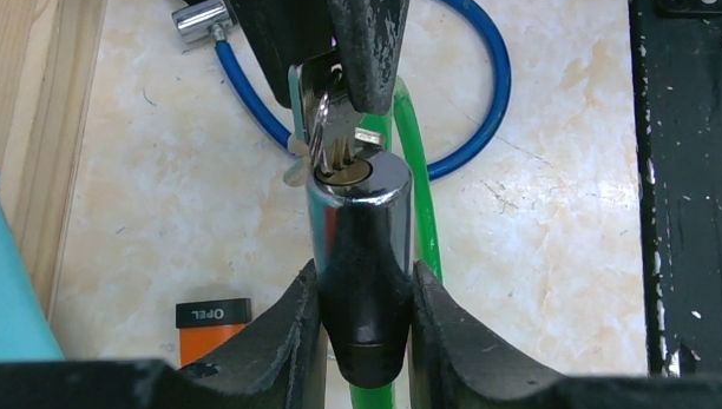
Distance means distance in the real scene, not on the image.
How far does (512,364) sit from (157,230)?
33.2 centimetres

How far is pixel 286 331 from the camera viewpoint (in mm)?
92

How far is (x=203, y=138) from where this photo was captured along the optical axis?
38.0cm

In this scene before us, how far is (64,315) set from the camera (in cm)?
35.1

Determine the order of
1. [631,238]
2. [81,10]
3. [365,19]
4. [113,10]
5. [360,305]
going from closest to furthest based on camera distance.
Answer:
1. [365,19]
2. [360,305]
3. [631,238]
4. [81,10]
5. [113,10]

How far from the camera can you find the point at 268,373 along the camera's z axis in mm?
73

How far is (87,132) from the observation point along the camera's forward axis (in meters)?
0.388

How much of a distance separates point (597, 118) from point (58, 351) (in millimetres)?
384

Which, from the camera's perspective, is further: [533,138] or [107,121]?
[107,121]

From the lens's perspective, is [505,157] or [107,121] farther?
[107,121]

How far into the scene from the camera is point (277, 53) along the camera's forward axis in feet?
0.314

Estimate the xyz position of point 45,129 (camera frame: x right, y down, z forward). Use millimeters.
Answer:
(-213, -51, 346)

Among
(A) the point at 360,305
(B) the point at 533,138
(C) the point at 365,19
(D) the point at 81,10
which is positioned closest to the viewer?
(C) the point at 365,19

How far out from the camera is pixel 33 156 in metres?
0.335

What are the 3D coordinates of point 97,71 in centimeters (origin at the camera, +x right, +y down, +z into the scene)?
(-20.7, -10.4, 40.2)

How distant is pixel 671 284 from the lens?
32.7cm

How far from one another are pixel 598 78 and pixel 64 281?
410 mm

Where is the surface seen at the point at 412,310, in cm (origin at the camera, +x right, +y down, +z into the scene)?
(1.1, 2.4, 11.4)

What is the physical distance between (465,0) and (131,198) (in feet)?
0.948

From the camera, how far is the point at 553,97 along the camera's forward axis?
0.370 meters

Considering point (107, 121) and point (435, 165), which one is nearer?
point (435, 165)

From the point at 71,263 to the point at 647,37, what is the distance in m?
0.450

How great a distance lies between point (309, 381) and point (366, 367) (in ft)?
0.084
